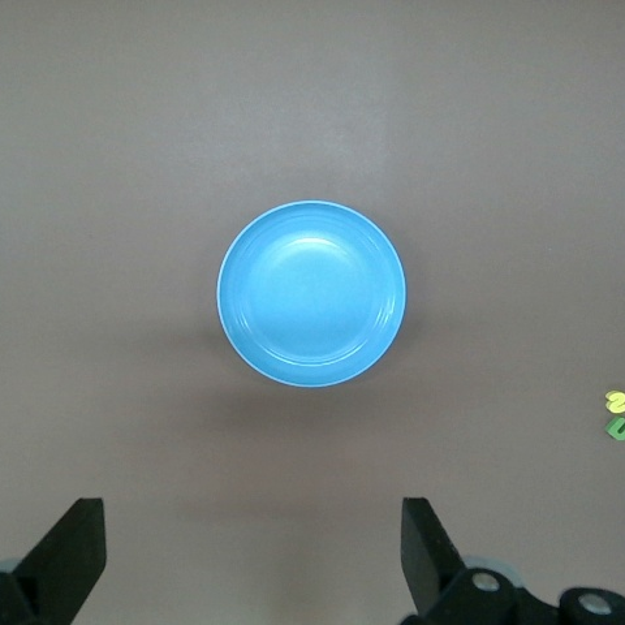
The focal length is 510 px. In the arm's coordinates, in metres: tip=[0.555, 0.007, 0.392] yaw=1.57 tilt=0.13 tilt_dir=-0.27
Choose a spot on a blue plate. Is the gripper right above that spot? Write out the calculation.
Blue plate: pixel (313, 293)
Spot straight below the gripper: (289, 298)
Gap right in the picture ≈ 0.025 m
Gap up in the picture ≈ 0.005 m
Picture right, in the arm's axes = (cos(yaw), sin(yaw)) = (cos(1.57), sin(1.57)) = (0.001, 1.000)
Picture up, in the arm's axes = (-sin(yaw), cos(yaw)) = (-1.000, 0.001)
Move = gap right * picture right + gap up * picture up = 0.025 * (0.001, 1.000) + 0.005 * (-1.000, 0.001) = (-0.005, 0.025) m
Target = tip + move = (0.555, 0.007) + (-0.005, 0.025) = (0.550, 0.032) m
Length of the move = sqrt((-0.005)^2 + 0.025^2) = 0.025 m
Lined up (within 0.02 m)? 0.025 >= 0.02, so no
